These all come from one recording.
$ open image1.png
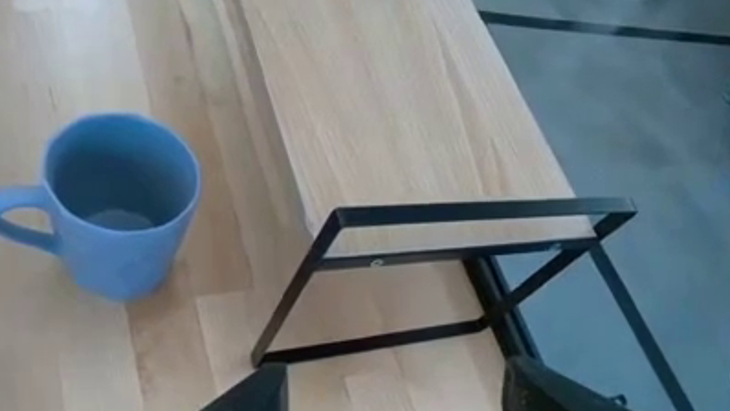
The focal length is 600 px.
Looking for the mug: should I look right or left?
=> left
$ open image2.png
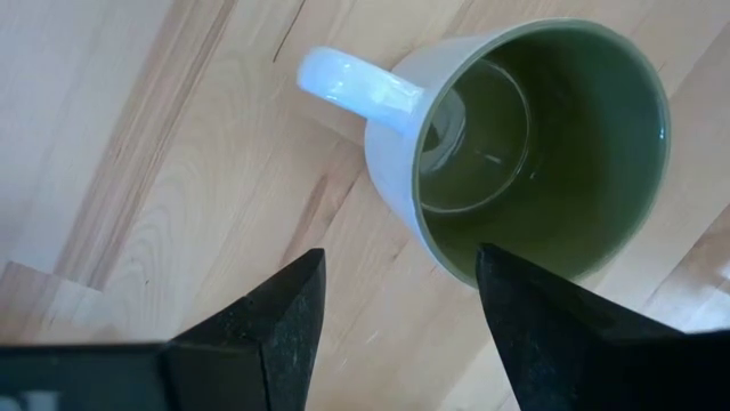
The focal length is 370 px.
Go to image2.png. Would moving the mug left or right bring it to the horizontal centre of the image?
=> left
